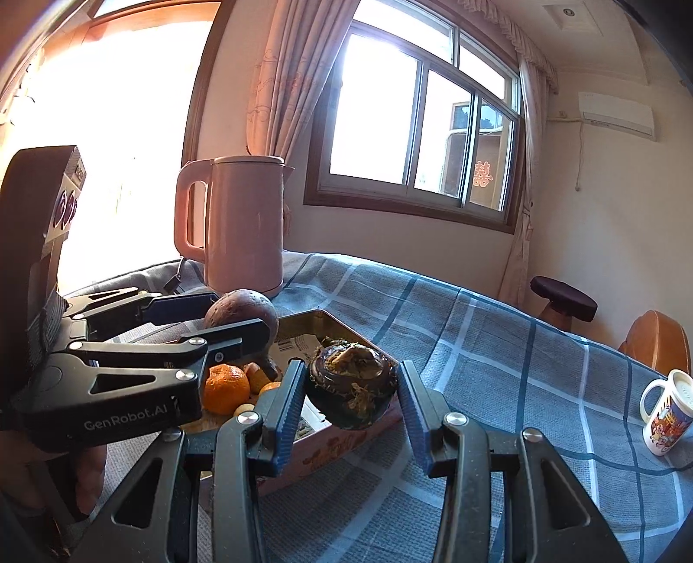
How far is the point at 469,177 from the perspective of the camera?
1562 millimetres

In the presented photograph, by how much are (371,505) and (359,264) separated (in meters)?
0.38

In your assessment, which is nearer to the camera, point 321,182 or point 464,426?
point 464,426

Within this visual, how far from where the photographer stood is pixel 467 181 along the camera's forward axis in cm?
157.5

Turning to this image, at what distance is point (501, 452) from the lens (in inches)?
2.44

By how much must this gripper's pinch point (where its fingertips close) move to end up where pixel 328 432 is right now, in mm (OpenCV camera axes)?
(-15, 51, 28)

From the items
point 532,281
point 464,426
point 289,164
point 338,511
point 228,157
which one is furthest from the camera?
point 532,281

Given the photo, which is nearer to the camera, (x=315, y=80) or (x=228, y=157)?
(x=228, y=157)

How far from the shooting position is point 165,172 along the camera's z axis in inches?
31.63

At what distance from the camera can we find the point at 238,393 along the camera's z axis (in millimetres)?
194

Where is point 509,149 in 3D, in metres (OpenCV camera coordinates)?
(1.344, -1.250, 1.678)

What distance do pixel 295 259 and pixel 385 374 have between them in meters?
0.44

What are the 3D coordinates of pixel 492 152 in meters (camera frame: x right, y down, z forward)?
(1.156, -1.177, 1.686)

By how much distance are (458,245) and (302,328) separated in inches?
65.00

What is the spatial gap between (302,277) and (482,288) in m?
1.97

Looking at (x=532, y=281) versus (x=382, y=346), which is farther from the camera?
(x=532, y=281)

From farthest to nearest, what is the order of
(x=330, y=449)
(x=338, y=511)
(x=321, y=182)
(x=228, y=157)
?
(x=321, y=182) → (x=228, y=157) → (x=330, y=449) → (x=338, y=511)

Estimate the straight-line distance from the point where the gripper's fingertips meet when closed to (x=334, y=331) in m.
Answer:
0.17

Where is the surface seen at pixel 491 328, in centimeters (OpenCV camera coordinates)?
(20.1, 4.3, 33.9)

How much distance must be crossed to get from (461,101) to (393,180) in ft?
2.86

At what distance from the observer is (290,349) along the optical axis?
0.30 m

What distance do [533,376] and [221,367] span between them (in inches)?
14.28

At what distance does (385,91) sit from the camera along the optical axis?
1112mm

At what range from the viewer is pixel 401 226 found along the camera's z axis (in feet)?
4.64

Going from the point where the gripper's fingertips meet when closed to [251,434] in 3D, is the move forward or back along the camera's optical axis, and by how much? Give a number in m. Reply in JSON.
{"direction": "back", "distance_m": 0.059}

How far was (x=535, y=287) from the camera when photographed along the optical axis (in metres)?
1.62

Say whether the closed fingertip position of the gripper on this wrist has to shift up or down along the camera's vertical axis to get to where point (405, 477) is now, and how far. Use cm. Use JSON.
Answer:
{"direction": "down", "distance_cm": 10.0}
